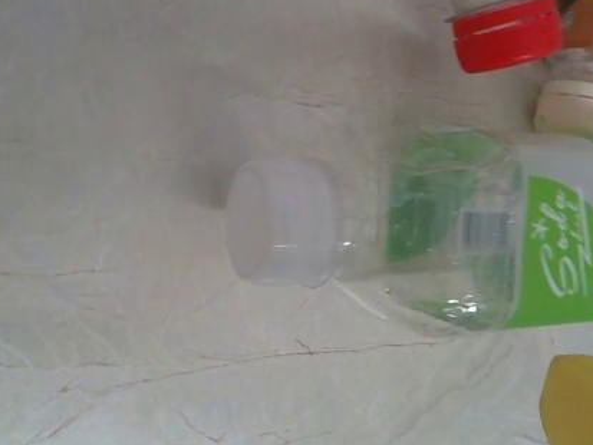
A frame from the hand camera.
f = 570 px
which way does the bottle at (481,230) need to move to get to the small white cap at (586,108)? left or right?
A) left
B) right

B

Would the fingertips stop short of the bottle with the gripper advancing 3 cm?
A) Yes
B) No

A

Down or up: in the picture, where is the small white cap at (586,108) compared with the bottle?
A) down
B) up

B

